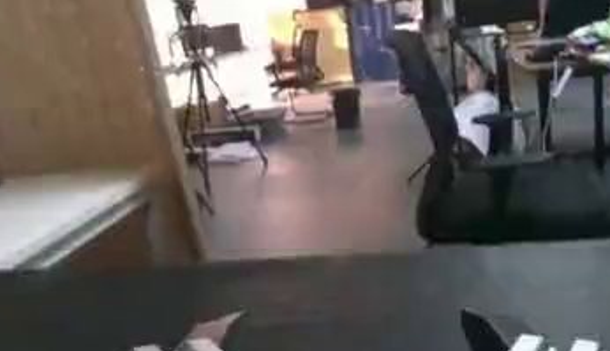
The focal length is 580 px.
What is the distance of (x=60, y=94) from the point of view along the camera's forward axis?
1.455m

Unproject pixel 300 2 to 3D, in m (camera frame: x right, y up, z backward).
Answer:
(-0.039, 1.774, -5.973)

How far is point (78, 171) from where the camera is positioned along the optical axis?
4.943 feet

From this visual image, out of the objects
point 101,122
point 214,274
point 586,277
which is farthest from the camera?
point 101,122

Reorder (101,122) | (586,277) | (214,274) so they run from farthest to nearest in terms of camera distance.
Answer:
(101,122), (214,274), (586,277)

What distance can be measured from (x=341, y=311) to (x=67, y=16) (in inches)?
45.36

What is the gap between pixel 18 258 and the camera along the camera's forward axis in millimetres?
949

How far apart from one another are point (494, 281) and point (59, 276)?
23.04 inches

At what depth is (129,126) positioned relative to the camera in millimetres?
1423

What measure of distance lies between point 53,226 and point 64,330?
0.488m

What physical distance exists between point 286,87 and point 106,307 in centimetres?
530.4

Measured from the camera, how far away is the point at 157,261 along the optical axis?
1.415m

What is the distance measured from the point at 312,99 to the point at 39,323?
525.5 cm

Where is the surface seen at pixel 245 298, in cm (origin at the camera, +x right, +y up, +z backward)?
(-6.4, -13.5, -63.3)

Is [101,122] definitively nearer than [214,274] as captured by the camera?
No

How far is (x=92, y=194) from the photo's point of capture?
1250mm

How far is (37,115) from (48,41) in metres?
0.190

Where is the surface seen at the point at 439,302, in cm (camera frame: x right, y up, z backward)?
(13.0, -12.2, -54.7)

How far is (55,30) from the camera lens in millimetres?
1422

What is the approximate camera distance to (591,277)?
0.540 m

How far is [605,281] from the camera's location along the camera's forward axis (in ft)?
1.733
